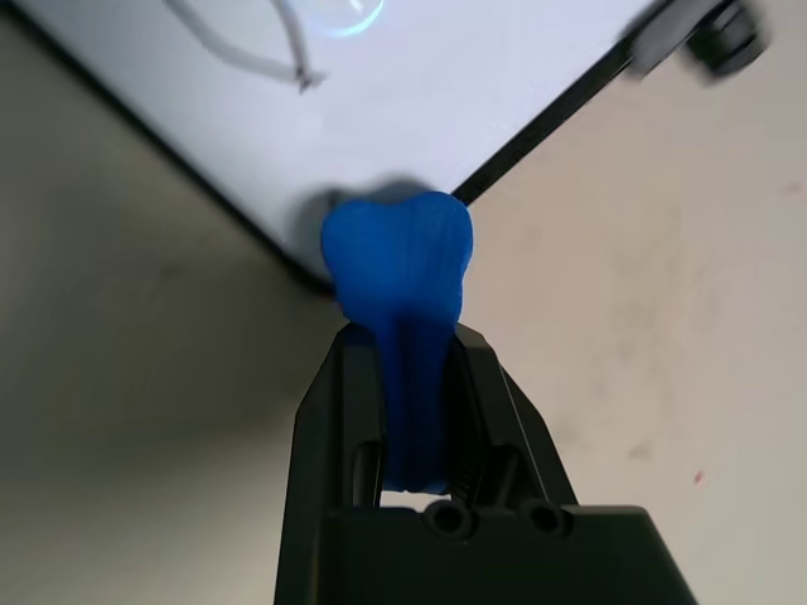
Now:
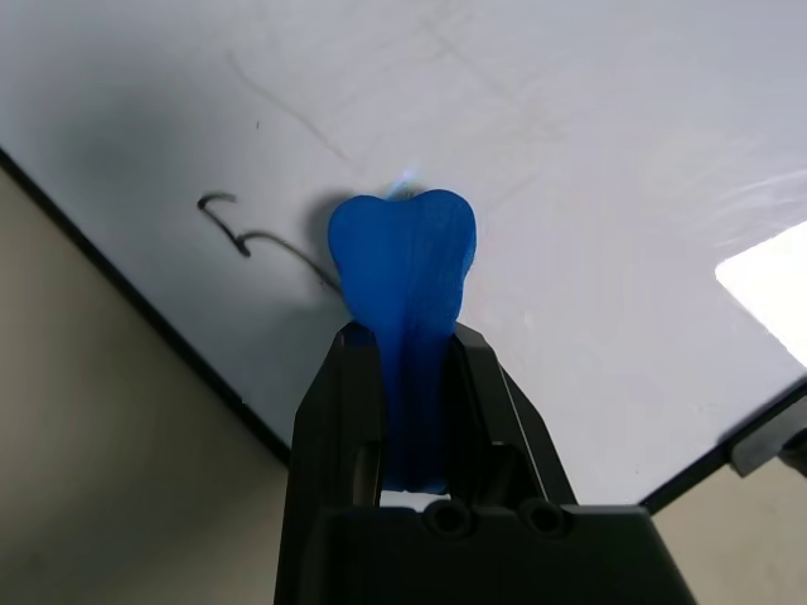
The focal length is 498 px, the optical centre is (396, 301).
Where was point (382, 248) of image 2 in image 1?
moved
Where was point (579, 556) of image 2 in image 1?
on the gripper
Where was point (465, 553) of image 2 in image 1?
on the gripper
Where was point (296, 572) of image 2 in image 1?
on the gripper
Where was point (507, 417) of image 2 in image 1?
on the gripper
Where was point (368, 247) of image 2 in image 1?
moved
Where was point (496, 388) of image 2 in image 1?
on the gripper
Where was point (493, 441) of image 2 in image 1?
on the gripper
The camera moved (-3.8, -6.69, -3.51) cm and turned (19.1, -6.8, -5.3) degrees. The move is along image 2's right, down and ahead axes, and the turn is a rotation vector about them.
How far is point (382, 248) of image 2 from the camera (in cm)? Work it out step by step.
Same point in image 1: it moved, so can't triangulate
Depth by eye ≈ 12.2 cm
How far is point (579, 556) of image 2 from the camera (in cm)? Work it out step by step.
Same point in image 1: it moves with the camera, so can't triangulate
Depth by eye ≈ 6.1 cm
